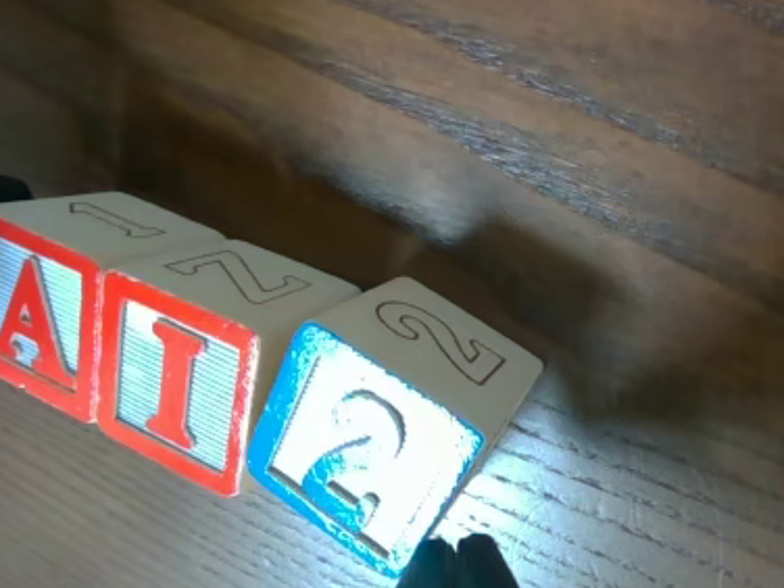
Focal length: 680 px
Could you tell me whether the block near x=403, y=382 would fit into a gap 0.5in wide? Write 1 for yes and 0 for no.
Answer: 0
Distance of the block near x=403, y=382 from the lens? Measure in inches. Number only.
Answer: 3.4
